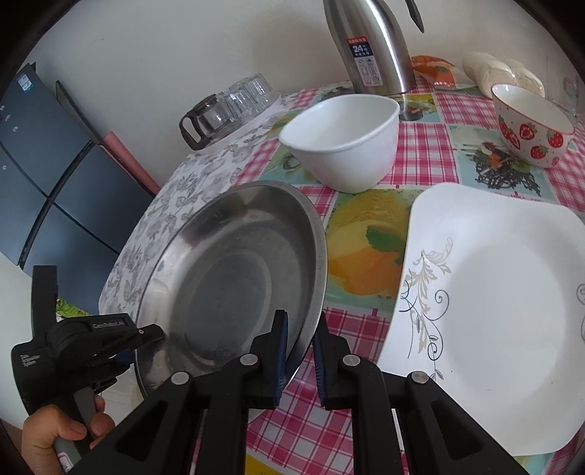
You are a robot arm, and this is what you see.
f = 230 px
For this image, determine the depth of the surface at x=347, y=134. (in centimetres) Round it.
23 cm
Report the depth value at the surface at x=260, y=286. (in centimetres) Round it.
18 cm
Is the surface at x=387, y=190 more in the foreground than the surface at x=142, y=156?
yep
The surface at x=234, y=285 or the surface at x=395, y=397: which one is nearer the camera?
the surface at x=395, y=397
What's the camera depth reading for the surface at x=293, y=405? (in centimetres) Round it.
13 cm
